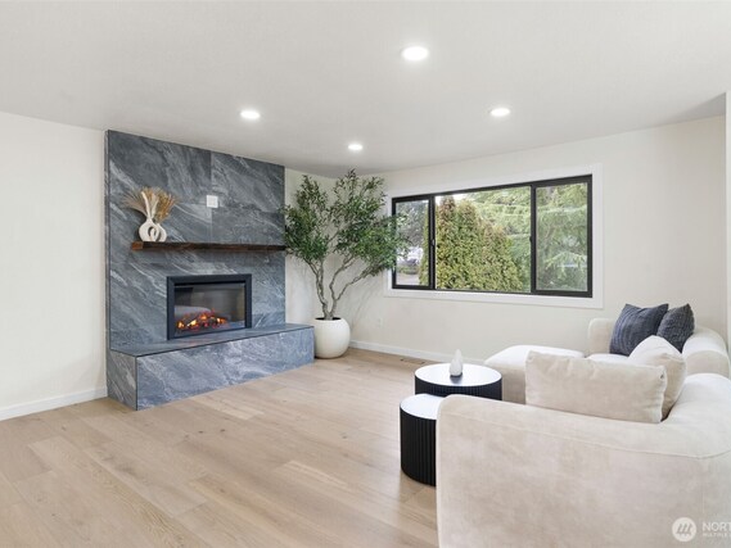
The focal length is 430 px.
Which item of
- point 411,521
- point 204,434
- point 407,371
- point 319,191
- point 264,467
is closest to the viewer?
point 411,521

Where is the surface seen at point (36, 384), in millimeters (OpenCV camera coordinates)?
(-2693, 906, 3650)

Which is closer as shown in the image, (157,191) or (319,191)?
(157,191)

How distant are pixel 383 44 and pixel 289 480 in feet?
7.98

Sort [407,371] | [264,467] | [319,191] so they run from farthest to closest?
1. [319,191]
2. [407,371]
3. [264,467]

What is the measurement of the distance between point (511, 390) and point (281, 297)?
3.17 m

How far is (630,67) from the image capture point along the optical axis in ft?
8.39

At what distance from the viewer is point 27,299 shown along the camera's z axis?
3596 mm

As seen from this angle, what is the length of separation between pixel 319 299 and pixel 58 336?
121 inches

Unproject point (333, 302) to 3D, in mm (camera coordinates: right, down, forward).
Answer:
(-429, 382, 5884)

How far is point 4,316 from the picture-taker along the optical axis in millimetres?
3484

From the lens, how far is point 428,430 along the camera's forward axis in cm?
234

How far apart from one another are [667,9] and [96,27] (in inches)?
108

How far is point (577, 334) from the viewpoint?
13.7 ft

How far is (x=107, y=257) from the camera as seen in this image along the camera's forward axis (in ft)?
13.1

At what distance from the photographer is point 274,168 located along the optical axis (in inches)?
210

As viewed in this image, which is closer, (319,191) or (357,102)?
(357,102)

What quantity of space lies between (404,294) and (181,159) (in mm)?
2961

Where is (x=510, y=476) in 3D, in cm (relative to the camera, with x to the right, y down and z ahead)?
(48, 66, 141)

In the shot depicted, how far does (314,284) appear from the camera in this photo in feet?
19.9

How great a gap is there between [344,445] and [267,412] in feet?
3.04

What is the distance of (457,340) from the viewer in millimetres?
5035

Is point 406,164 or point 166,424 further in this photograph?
point 406,164
